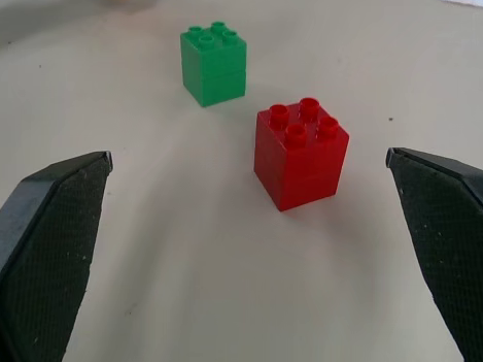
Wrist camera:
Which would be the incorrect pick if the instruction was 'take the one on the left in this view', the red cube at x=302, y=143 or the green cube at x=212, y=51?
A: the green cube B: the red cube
B
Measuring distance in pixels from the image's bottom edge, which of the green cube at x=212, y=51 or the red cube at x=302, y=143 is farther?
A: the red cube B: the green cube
B
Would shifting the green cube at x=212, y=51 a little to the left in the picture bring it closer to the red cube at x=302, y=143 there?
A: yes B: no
B
